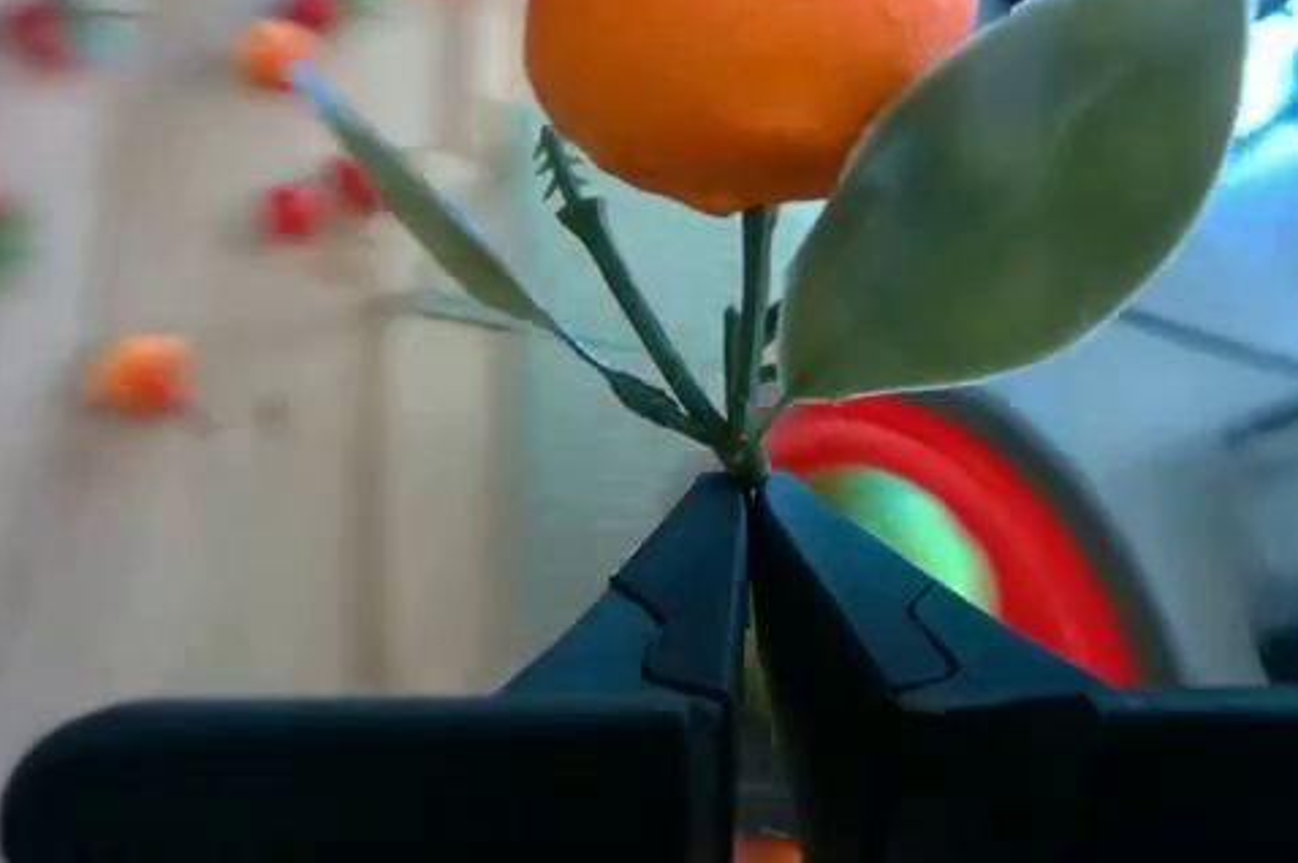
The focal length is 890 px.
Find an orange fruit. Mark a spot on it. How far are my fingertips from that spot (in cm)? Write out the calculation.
Where the fingertips would meet: at (766, 524), depth ≈ 10.9 cm
Orange fruit: at (278, 39), depth ≈ 43.4 cm
Forward = object depth - fingertip depth = 43.4 - 10.9 = 32.5 cm
Right of the fingertips ≈ -20.9 cm
Down from the fingertips ≈ -18.4 cm
Straight-line distance = √(forward² + right² + down²) = √(32.5² + (-20.9)² + (-18.4)²) = 42.8 cm
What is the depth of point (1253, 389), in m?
2.844
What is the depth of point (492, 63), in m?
0.534
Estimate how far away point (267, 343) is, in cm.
38.9
